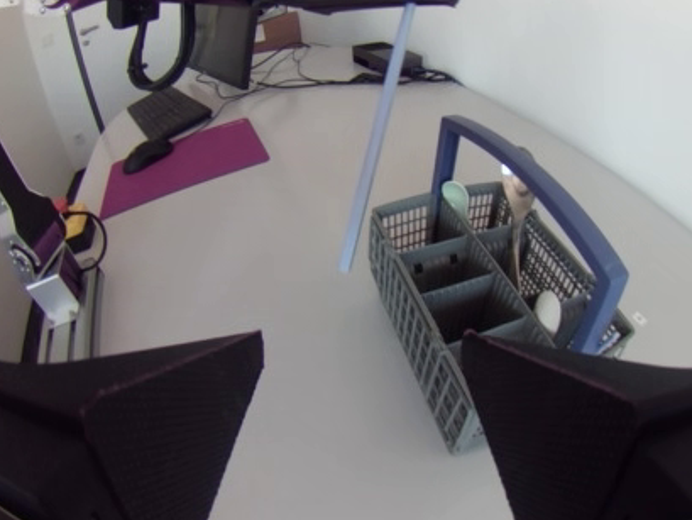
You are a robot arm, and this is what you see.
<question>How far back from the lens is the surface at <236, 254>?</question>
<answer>~0.512 m.</answer>
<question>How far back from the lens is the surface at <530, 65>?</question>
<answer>~0.690 m.</answer>
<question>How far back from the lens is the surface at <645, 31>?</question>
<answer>~0.406 m.</answer>
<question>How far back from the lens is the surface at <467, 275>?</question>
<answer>~0.347 m.</answer>
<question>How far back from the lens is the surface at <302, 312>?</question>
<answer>~0.432 m.</answer>
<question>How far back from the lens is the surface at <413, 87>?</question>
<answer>~0.923 m.</answer>
